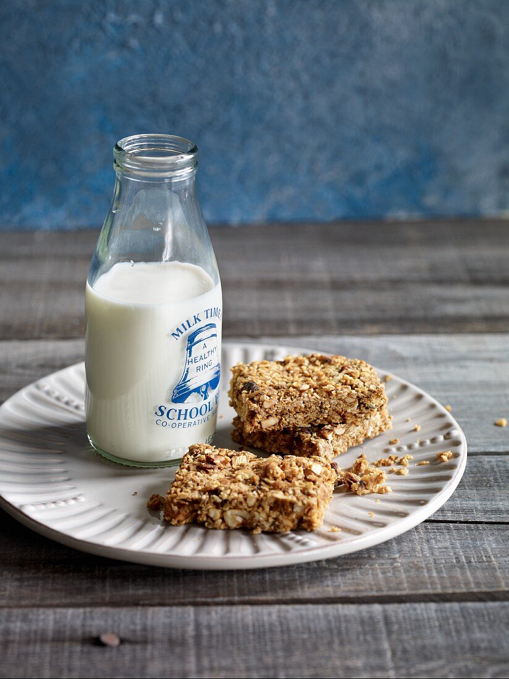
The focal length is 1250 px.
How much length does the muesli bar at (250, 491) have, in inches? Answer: approx. 2.6 in
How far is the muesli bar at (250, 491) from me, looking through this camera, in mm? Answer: approx. 500 mm
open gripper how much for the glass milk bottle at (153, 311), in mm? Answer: approx. 59 mm
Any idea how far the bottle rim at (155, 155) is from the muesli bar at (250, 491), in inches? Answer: approx. 6.0 in
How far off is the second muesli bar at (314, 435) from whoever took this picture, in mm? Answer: approx. 552 mm
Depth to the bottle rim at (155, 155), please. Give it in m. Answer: approx. 0.544 m
